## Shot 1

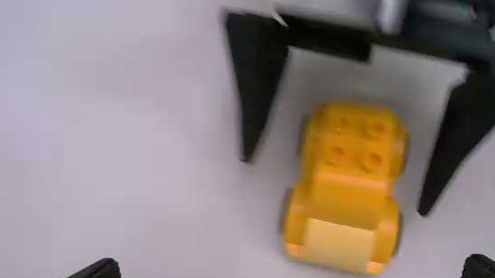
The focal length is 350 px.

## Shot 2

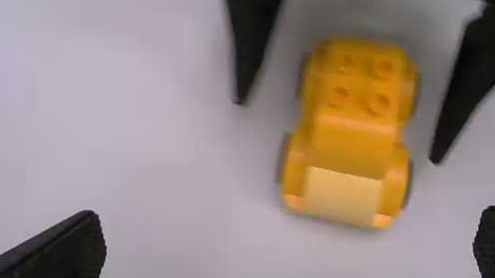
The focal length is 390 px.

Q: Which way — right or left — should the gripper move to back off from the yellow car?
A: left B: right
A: A
